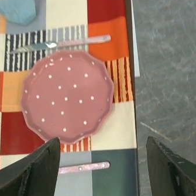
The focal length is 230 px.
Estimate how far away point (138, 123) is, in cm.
45.3
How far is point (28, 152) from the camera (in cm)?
47.2
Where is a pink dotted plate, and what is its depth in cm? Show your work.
Pixel: (67, 96)
Opposite edges: (61, 141), (73, 49)
Span in the image = sqrt((73 - 61)^2 + (141 - 49)^2) = 93 px
Actual span: about 19.1 cm
Depth = focal length * actual span / span in the image = 230 * 19.1 / 93 = 47.2 cm
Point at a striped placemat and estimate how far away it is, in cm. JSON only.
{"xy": [114, 131], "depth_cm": 45.5}
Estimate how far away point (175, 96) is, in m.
0.45
